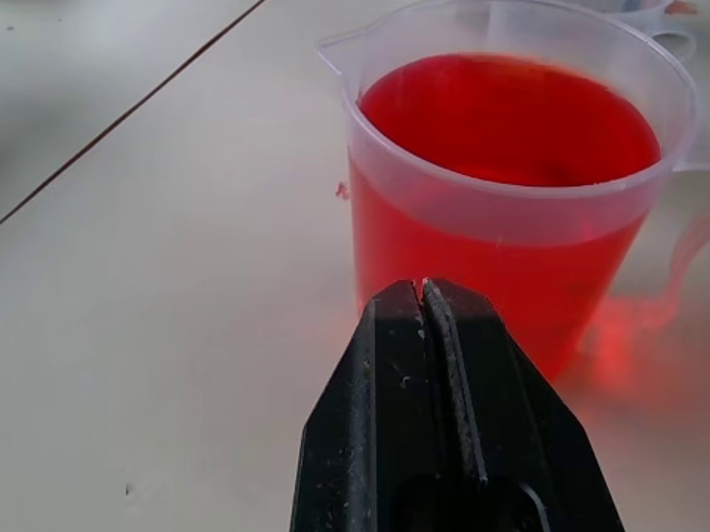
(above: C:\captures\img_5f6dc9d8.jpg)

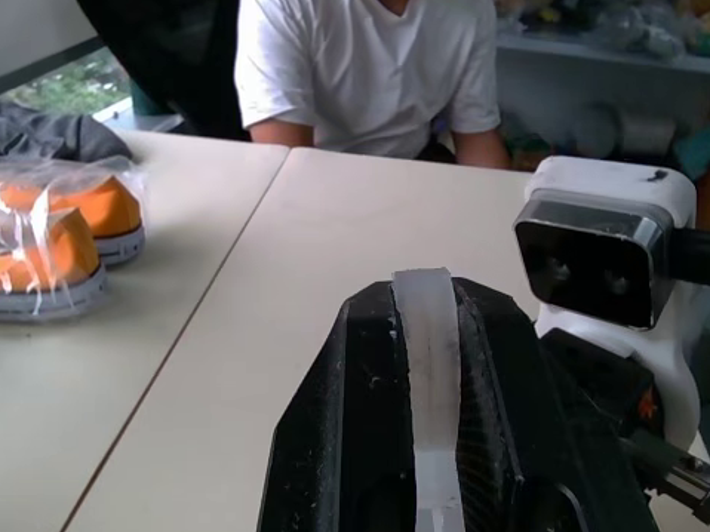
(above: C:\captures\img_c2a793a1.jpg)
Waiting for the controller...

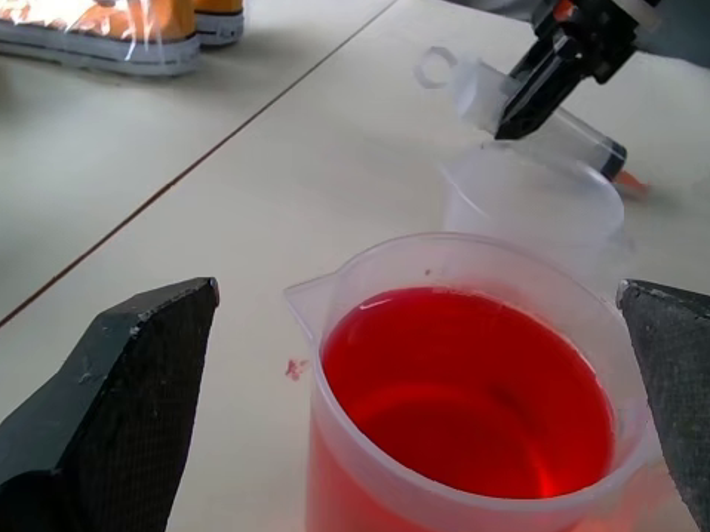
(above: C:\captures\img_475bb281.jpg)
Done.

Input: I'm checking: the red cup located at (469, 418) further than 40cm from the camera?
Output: Nope
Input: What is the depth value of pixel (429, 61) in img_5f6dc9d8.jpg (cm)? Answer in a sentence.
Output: The distance from the camera to pixel (429, 61) in img_5f6dc9d8.jpg comes out to 18.2cm.
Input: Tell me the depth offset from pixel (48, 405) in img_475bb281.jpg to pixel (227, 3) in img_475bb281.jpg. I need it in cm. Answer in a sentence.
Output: Pixel (227, 3) in img_475bb281.jpg is more remote from the camera than pixel (48, 405) in img_475bb281.jpg by 41.4cm.
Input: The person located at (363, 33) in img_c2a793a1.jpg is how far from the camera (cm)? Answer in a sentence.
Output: The depth at the person located at (363, 33) in img_c2a793a1.jpg is 89.5cm.
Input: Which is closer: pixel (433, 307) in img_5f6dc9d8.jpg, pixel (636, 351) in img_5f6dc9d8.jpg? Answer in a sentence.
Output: Of pixel (433, 307) in img_5f6dc9d8.jpg and pixel (636, 351) in img_5f6dc9d8.jpg, the shallower in depth is pixel (433, 307) in img_5f6dc9d8.jpg.
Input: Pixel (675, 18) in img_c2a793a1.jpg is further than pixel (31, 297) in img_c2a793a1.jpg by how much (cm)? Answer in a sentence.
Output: Behind pixel (31, 297) in img_c2a793a1.jpg, at a greater camera distance, sits pixel (675, 18) in img_c2a793a1.jpg, by 102.4cm.
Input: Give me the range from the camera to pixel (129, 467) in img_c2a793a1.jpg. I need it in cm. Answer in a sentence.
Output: Relative to the camera, pixel (129, 467) in img_c2a793a1.jpg sits at a depth of 35.0cm.
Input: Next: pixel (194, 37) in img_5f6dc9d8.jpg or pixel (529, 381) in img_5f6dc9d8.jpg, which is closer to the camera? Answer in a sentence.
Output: Depth-wise, of pixel (194, 37) in img_5f6dc9d8.jpg and pixel (529, 381) in img_5f6dc9d8.jpg, the nearer is pixel (529, 381) in img_5f6dc9d8.jpg.
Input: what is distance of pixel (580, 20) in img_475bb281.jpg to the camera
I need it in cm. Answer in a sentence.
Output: Pixel (580, 20) in img_475bb281.jpg sits 34.5cm from the camera.
